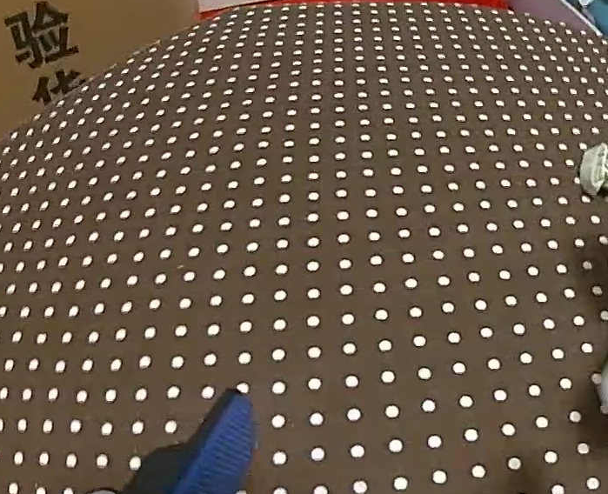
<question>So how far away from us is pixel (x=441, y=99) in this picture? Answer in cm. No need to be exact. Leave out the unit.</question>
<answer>26</answer>
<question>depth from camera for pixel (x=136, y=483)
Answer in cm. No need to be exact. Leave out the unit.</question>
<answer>9</answer>
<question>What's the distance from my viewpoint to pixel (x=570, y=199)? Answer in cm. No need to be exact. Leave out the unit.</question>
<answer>21</answer>
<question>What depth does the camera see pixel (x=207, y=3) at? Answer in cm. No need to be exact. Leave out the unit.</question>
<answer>109</answer>
